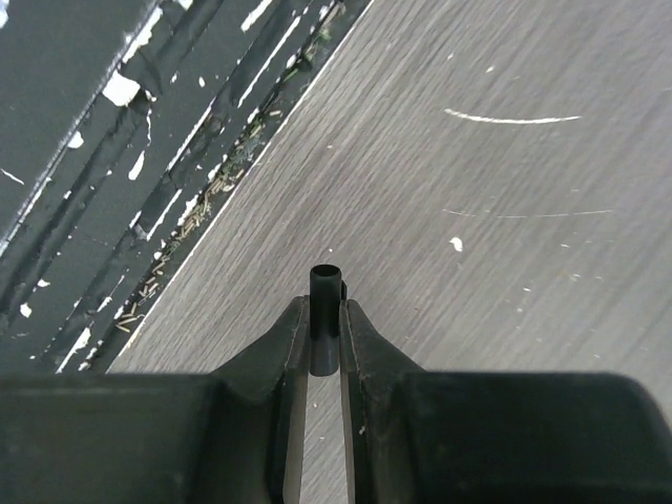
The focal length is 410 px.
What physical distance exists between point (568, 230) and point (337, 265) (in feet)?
0.466

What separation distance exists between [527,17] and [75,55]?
21.6 centimetres

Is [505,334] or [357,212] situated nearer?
[357,212]

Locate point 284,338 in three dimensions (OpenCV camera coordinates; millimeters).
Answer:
(-11, 20, 101)

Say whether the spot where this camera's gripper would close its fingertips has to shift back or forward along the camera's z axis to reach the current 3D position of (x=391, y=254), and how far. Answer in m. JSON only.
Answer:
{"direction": "forward", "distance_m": 0.078}

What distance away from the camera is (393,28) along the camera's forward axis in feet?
0.651

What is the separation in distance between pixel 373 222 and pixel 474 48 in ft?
0.333

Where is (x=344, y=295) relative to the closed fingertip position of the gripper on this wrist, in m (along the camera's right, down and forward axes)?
(0.007, -0.004, -0.001)

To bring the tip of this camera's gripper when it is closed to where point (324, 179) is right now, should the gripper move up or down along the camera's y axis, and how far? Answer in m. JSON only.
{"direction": "up", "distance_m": 0.057}

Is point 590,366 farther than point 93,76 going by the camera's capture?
Yes

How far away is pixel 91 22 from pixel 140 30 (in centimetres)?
1.9

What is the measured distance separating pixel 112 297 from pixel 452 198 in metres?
0.184

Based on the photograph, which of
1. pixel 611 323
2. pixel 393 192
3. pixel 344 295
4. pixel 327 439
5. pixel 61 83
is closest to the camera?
pixel 344 295

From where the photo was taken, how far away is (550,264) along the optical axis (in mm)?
248

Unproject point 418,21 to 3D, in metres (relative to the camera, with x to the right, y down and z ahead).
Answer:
(0.043, -0.115, 0.200)

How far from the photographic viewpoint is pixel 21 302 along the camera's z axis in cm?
19.5

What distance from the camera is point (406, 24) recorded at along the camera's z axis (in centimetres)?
19.9

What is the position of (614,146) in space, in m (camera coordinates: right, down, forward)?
(0.165, -0.064, 0.237)

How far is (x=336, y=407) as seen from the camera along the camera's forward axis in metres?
0.244

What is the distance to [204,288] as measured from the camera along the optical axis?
0.212 meters

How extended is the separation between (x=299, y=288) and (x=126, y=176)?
100 millimetres

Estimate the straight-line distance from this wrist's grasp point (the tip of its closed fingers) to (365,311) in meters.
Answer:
0.087

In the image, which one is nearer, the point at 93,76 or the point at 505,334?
the point at 93,76

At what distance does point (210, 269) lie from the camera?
8.28 inches

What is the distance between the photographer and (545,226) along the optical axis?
24.1 cm

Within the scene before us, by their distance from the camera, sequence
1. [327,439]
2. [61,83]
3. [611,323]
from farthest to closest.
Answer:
[611,323] > [327,439] > [61,83]

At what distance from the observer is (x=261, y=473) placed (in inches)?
2.43
